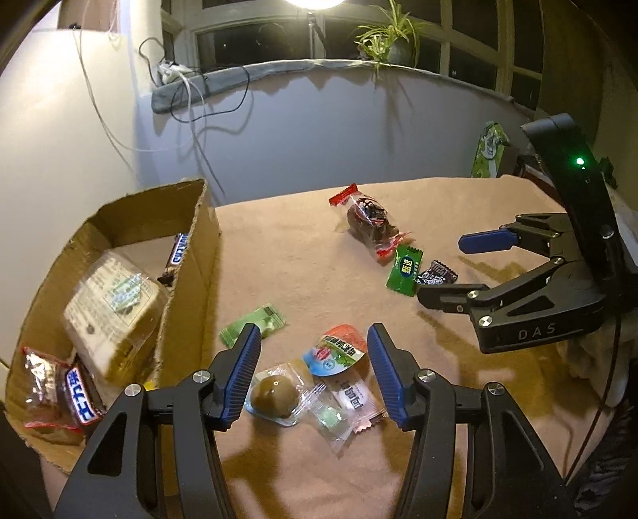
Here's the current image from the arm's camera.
Seen from the camera, the spot at pixel 339,199 lies at a depth of 23 cm.
Of the spot at pixel 221,143 and the spot at pixel 397,160, the one nearer the lens is the spot at pixel 221,143.
Measured from the camera, the spot at pixel 281,339 is 16 cm away.
